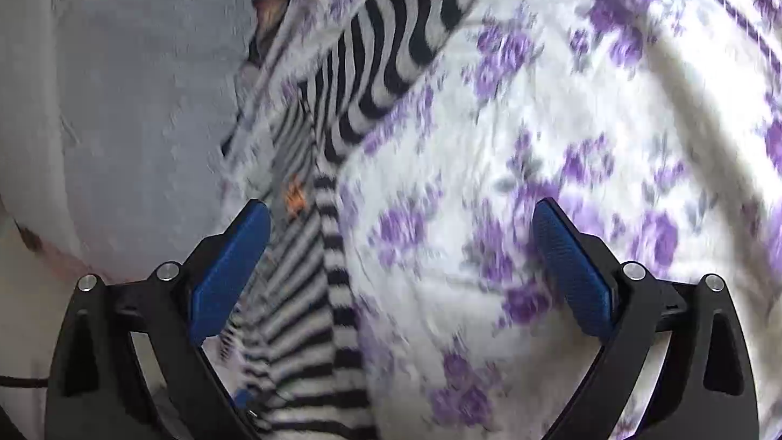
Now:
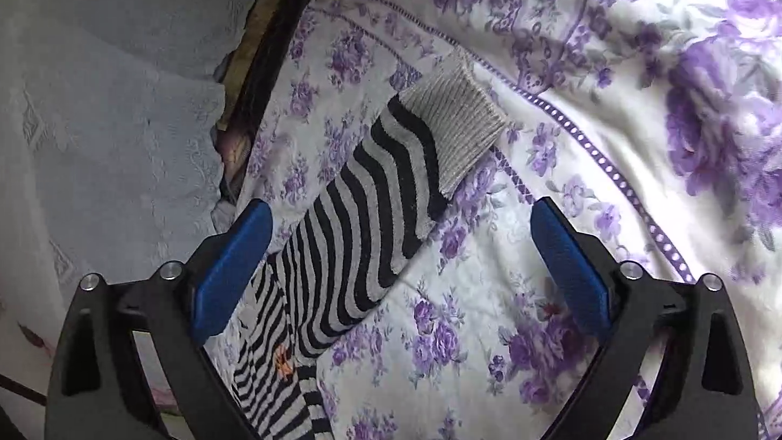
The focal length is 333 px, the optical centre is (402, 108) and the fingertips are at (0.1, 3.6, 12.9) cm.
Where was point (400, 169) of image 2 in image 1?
out of view
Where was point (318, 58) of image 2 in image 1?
out of view
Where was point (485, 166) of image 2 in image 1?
out of view
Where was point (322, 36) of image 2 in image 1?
out of view
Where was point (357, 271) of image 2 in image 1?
[412, 33]
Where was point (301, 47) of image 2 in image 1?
out of view
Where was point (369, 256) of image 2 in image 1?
[428, 11]
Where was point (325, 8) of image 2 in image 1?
out of view
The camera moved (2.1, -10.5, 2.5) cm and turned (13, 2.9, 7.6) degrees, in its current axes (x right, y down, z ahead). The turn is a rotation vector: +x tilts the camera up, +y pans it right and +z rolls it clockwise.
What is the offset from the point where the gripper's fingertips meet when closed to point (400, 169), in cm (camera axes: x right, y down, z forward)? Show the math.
Match in image 1: out of view, so can't triangulate
Estimated depth: about 18.9 cm
Right of the camera = (x - centre x) * depth / focal length = (400 - 402) * 18.9 / 333 = -0.1 cm
Down from the camera = (y - centre y) * depth / focal length = (169 - 108) * 18.9 / 333 = 3.5 cm
From the fingertips = (right, down, depth) - fingertips = (-0.1, 3.5, 18.9) - (0.1, 3.6, 12.9) = (-0.2, -0.1, 6.0) cm
Would the fingertips close on that exact spot? no
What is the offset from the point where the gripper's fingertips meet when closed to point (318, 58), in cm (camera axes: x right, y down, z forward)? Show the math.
Match in image 1: out of view, so can't triangulate
Estimated depth: about 32.0 cm
Right of the camera: about -8.4 cm
Down from the camera: about -4.9 cm
From the fingertips = (right, down, depth) - fingertips = (-8.4, -4.9, 32.0) - (0.1, 3.6, 12.9) = (-8.5, -8.5, 19.1) cm
Would the fingertips close on that exact spot? no
